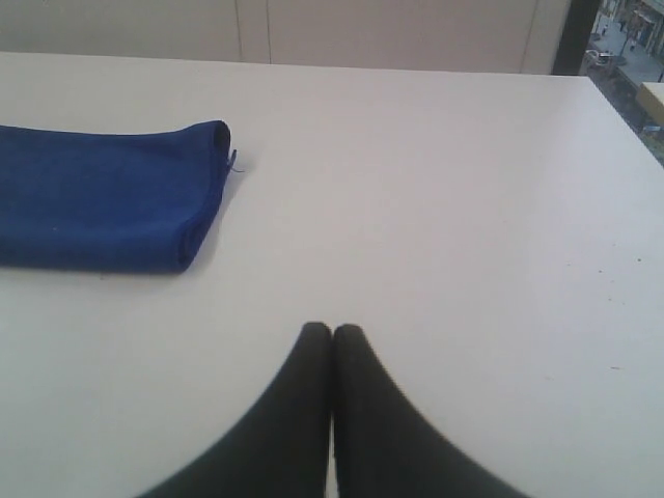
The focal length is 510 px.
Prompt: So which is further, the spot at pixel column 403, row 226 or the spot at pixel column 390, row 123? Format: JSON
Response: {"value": "spot at pixel column 390, row 123"}

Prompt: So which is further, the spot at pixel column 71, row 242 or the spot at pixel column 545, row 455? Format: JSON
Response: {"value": "spot at pixel column 71, row 242"}

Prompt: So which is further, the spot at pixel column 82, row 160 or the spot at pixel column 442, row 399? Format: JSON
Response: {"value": "spot at pixel column 82, row 160"}

